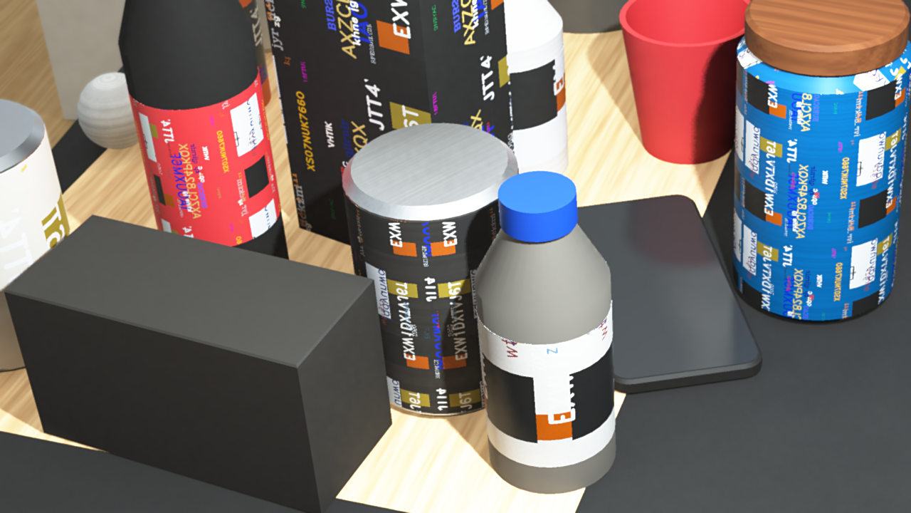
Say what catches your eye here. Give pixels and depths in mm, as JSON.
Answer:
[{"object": "phone", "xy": [668, 296], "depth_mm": 786}, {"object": "ball", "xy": [107, 112], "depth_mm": 926}]

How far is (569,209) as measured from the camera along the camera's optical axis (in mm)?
636

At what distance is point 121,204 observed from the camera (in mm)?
906

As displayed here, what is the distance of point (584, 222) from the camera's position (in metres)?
0.843

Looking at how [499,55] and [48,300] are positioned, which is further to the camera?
[499,55]

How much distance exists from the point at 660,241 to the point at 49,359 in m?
0.296

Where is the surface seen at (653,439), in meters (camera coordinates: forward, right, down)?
(0.718, 0.084, 0.078)

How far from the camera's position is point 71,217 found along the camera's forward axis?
89.9 cm

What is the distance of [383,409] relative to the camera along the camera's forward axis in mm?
727

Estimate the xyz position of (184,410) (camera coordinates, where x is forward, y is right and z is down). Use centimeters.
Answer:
(69.6, -11.2, 6.4)

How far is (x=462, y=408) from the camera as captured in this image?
0.733 m

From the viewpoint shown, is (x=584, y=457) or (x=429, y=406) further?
(x=429, y=406)

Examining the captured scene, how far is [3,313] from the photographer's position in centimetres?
76.9

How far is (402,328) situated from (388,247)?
41 mm

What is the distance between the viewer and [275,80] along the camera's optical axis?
100.8 centimetres

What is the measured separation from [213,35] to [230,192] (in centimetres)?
7.7

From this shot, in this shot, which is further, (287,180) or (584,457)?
(287,180)

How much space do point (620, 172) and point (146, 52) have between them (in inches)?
10.85
